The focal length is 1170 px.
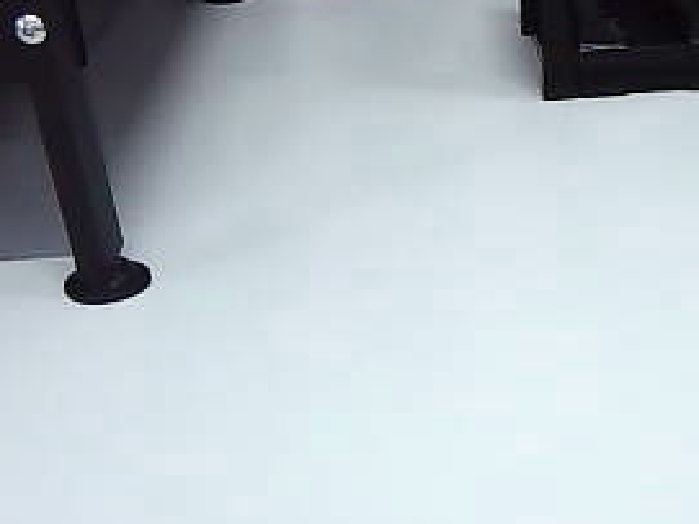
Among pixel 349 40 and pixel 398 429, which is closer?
pixel 398 429

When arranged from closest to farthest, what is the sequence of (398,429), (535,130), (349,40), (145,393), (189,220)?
(398,429)
(145,393)
(189,220)
(535,130)
(349,40)

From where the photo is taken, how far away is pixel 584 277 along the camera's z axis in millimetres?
409

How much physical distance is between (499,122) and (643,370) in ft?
0.713

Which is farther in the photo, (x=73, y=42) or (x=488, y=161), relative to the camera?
(x=488, y=161)

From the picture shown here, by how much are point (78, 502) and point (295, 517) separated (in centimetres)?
6.0

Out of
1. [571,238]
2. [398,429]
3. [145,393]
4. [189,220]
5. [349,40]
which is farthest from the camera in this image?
[349,40]

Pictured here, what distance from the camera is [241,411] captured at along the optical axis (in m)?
0.356

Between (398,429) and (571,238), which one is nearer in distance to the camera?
(398,429)

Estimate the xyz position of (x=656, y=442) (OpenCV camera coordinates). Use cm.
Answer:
(8.6, 5.1, 32.0)

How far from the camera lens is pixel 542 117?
1.798ft

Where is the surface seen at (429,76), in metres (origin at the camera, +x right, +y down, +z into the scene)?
(0.041, -0.096, 0.613)

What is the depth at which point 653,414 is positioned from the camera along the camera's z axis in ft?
1.088

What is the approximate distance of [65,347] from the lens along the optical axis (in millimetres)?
400

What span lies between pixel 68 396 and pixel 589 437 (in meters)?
0.160

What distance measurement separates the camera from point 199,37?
0.697 m

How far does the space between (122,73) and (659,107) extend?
0.922ft

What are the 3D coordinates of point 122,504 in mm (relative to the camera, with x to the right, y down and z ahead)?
(-60, 65, 323)

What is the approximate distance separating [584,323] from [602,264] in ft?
0.140

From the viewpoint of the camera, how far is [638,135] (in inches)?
20.44

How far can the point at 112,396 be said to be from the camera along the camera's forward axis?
14.62 inches

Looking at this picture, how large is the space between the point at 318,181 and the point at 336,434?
0.185 m

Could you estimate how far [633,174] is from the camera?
48.3 cm
